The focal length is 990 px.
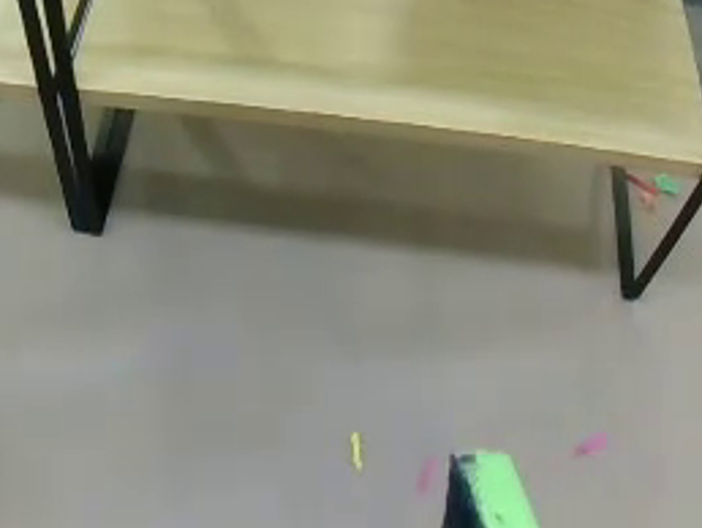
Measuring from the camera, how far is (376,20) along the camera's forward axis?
604mm

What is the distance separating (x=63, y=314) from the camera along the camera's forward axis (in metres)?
0.656

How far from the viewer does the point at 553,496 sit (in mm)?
634

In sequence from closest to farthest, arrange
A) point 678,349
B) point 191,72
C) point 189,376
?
point 191,72 < point 189,376 < point 678,349

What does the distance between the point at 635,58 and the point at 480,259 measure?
18.7cm

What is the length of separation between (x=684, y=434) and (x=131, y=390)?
1.262ft

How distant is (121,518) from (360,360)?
7.53 inches

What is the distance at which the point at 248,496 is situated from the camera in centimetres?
61.2

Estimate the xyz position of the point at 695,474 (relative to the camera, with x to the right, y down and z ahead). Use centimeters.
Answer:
(24.4, 14.6, 65.1)

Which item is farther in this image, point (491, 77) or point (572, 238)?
point (572, 238)

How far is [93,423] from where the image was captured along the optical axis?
2.041ft

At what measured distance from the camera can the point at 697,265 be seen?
2.407 ft

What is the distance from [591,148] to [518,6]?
0.377 ft

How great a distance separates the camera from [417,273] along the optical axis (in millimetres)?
704

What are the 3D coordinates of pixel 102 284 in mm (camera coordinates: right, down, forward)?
(-173, 15, 672)

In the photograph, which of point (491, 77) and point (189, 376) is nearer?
point (491, 77)

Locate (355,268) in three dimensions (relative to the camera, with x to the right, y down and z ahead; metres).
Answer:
(0.003, 0.003, 0.700)

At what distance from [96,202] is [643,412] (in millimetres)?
412

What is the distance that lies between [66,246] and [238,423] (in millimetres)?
182

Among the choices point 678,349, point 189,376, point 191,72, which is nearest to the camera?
point 191,72

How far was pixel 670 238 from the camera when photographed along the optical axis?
63.3 cm

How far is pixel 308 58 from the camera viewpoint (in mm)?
582

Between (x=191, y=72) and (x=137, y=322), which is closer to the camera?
(x=191, y=72)
